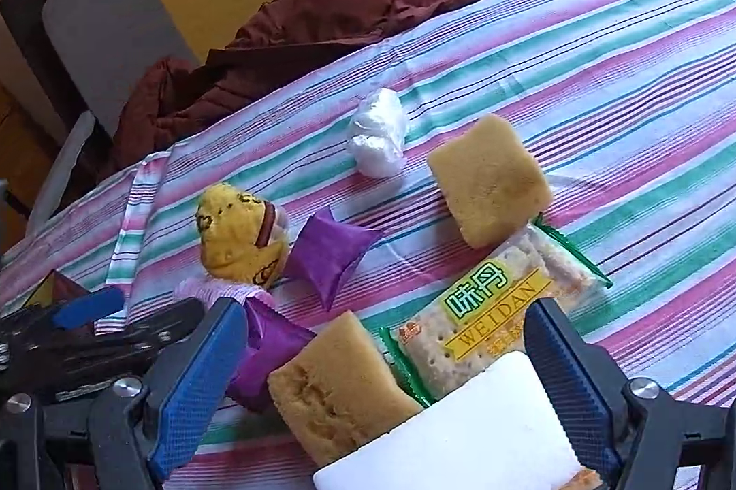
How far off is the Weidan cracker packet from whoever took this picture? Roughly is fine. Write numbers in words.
Nineteen centimetres.
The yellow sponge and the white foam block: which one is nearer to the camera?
The white foam block.
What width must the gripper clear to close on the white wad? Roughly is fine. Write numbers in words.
Four centimetres.
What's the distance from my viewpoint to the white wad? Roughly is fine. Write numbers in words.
Twenty-nine centimetres.
